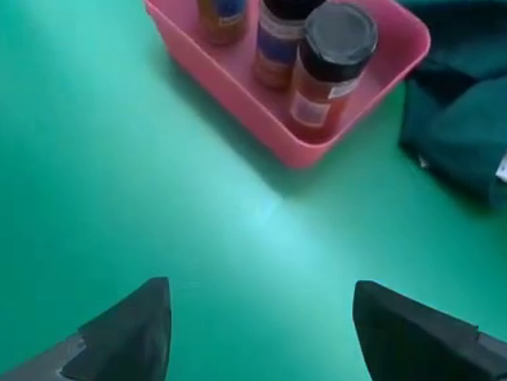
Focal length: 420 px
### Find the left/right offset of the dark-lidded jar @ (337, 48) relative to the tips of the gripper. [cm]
5.4 centimeters right

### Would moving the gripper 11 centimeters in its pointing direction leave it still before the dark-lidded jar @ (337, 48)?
yep

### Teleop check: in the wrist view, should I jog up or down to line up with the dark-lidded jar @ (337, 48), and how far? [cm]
6.6 centimeters up

